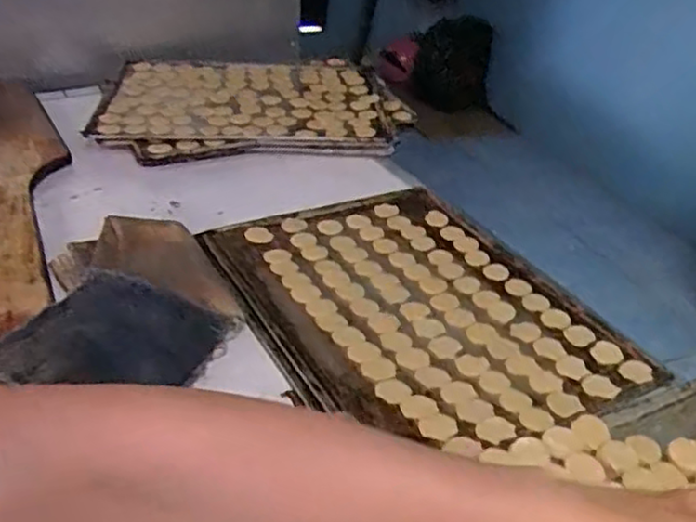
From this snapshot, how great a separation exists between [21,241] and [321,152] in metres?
0.444

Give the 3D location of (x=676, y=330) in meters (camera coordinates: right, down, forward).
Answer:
(1.113, 0.234, 2.372)

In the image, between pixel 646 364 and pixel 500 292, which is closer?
pixel 646 364

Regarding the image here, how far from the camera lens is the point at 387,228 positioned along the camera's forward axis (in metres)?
0.927

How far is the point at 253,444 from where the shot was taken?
1.159 ft

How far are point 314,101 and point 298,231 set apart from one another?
1.251 ft

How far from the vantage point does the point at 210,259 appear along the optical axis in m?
0.835

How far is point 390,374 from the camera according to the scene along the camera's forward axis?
2.253 feet

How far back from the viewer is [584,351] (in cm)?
73.4

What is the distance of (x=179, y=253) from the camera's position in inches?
32.05

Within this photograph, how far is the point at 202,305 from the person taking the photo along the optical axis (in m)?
0.733

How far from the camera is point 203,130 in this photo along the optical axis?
107.8cm

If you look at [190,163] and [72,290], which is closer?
[72,290]

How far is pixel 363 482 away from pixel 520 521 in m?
0.090

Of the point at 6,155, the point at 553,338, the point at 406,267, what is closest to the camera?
the point at 553,338

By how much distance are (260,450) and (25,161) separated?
76.9cm

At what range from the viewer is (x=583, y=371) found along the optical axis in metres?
0.707

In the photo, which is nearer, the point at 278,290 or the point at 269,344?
the point at 269,344

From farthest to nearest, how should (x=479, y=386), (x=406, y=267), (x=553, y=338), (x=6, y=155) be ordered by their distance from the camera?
(x=6, y=155), (x=406, y=267), (x=553, y=338), (x=479, y=386)

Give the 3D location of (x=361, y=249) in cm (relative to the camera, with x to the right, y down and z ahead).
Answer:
(1.7, -1.4, 87.3)

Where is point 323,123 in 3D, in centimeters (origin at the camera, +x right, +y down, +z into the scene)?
(-3.8, -21.9, 114.0)

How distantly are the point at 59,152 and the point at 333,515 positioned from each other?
843 millimetres

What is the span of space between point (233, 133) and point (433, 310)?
1.552ft
